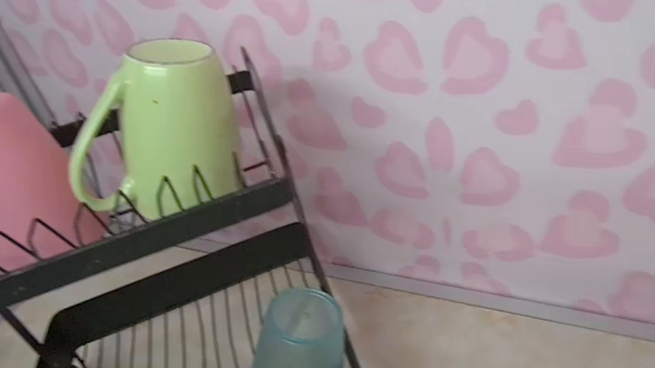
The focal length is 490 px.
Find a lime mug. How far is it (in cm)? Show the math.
Position in the image: (174, 129)
Edge pixels: (74, 144), (237, 115)
Size in the image = sqrt((237 - 74)^2 + (144 - 115)^2) = 166 px
True size: about 10.8 cm
Depth = focal length * true size / size in the image = 490 * 10.8 / 166 = 31.9 cm
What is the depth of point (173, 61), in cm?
32.0
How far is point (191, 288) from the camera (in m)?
0.556
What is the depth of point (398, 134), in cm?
48.2
